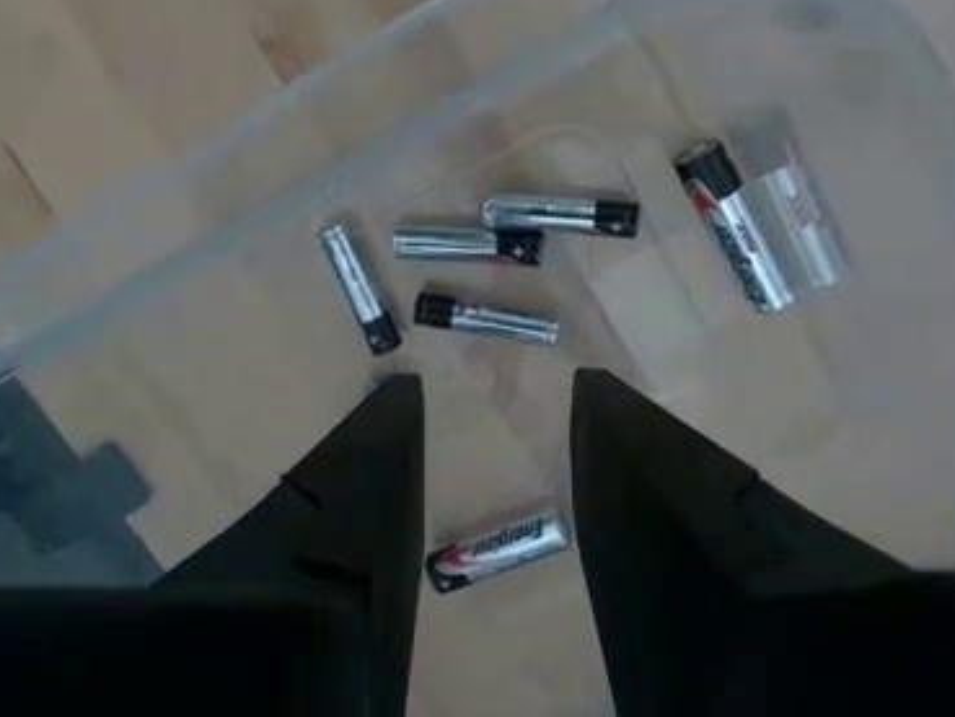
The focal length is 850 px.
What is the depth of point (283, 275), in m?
0.27
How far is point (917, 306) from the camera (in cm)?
23.4
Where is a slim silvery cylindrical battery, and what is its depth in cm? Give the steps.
Pixel: (368, 306)
Edges: (328, 228), (390, 351)
Apparent span = √((390 - 328)² + (351 - 228)²) = 138 px
Real span ≈ 4.2 cm
Depth = focal length × real span / apparent span = 850 × 4.2 / 138 = 25.9 cm
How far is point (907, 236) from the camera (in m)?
0.23
